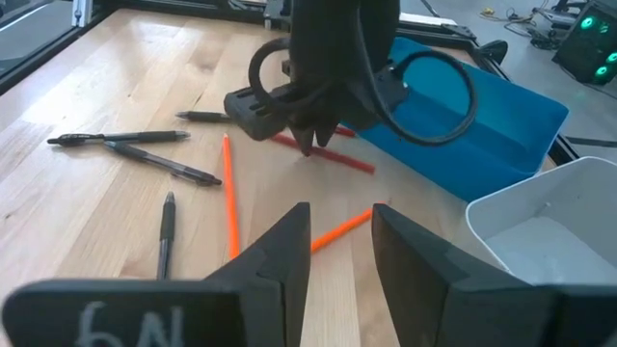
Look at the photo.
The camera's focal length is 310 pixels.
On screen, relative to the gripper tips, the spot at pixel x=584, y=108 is higher.
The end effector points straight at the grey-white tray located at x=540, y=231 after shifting 23.2 cm right and 11.6 cm down.
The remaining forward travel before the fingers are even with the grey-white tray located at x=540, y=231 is 18.6 cm.
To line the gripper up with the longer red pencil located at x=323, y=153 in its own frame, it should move 0.8 cm right and 5.5 cm down.
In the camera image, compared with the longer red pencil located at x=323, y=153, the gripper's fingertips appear lower.
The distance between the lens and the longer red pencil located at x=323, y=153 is 37.3 cm.
